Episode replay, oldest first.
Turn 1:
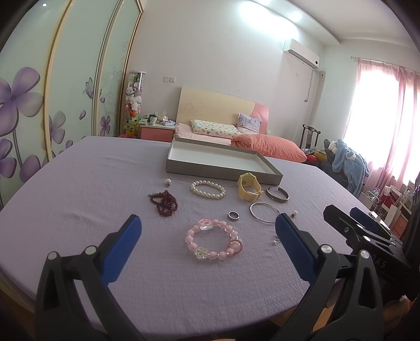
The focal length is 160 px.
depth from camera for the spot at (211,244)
roughly 22.2 centimetres
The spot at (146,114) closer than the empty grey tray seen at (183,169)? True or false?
false
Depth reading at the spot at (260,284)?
roughly 16.7 centimetres
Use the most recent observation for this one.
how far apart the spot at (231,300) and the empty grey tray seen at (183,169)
roughly 30.4 centimetres
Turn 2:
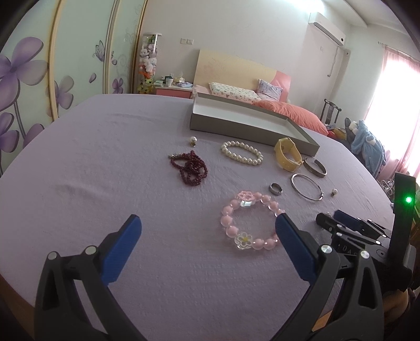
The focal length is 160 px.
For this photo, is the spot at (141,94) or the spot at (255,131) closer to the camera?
the spot at (255,131)
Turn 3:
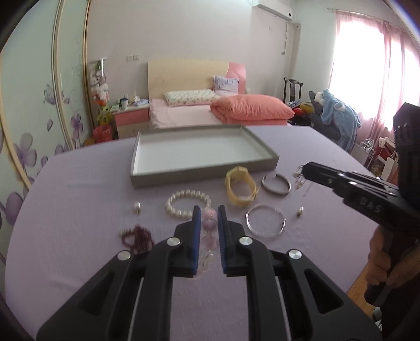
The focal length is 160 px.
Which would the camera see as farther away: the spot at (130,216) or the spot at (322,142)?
the spot at (322,142)
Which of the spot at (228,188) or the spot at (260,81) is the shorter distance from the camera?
the spot at (228,188)
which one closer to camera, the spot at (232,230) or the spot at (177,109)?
the spot at (232,230)
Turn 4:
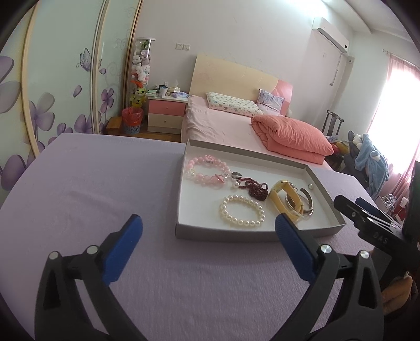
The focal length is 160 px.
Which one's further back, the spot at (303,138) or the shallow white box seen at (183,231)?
the spot at (303,138)
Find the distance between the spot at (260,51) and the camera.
roughly 168.2 centimetres
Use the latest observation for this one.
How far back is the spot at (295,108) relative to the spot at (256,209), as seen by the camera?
roughly 201.9 centimetres
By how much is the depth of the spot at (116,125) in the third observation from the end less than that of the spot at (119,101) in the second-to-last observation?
151.2 centimetres
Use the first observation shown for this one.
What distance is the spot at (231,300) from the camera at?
roughly 14.3 centimetres
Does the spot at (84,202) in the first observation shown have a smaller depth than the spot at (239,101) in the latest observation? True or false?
true
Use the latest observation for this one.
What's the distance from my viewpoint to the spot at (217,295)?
roughly 14.2 centimetres
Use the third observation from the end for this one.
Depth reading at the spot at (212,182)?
roughly 21.0 centimetres
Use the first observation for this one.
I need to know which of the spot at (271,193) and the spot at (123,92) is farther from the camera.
the spot at (123,92)
